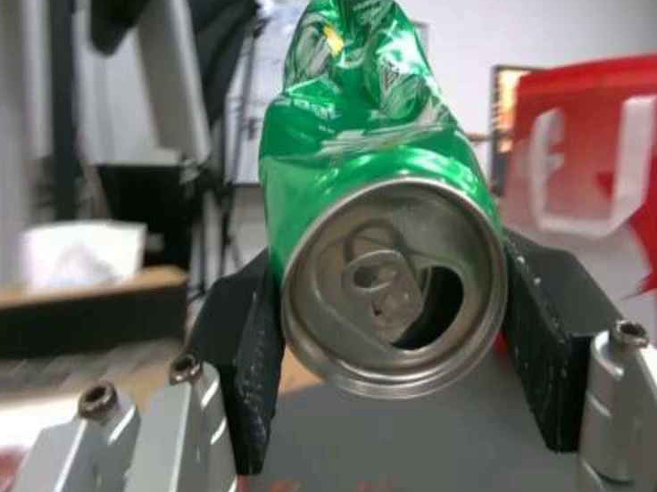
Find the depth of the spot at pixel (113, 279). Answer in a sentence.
I'd say 55.6 centimetres.
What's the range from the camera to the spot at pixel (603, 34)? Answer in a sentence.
The camera is 414.3 centimetres from the spot at pixel (603, 34).
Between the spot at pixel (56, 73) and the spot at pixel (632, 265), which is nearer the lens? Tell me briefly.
The spot at pixel (632, 265), it seems.
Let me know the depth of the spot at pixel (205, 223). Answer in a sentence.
The camera is 232.6 centimetres from the spot at pixel (205, 223).
